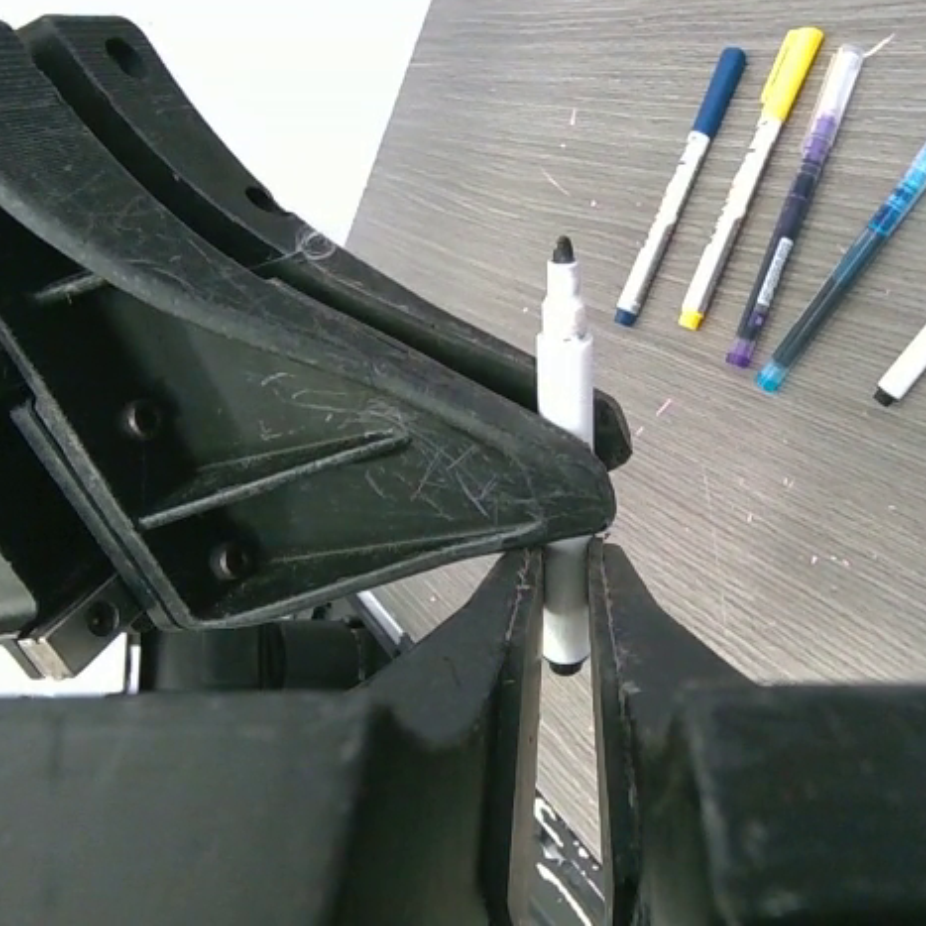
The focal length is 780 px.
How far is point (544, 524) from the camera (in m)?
0.13
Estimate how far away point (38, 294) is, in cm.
11.5
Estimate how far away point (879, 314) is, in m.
0.30
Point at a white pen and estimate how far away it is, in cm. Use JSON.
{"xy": [802, 44], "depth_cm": 34.1}
